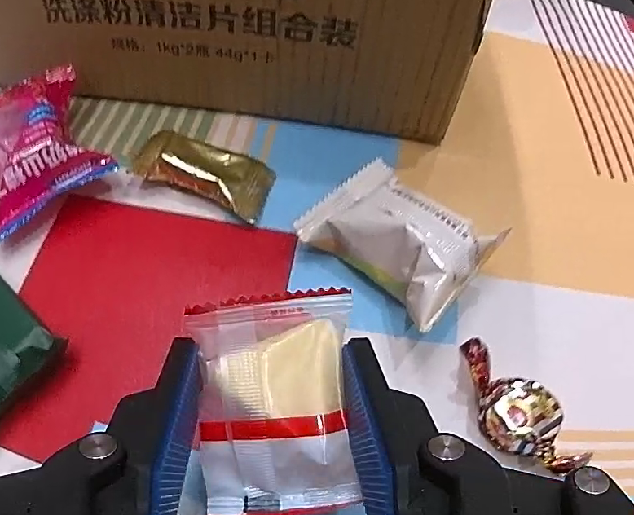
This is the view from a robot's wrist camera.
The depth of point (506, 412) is 6 inches.
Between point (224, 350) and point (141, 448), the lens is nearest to point (141, 448).
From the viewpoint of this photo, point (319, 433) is 5 inches away.
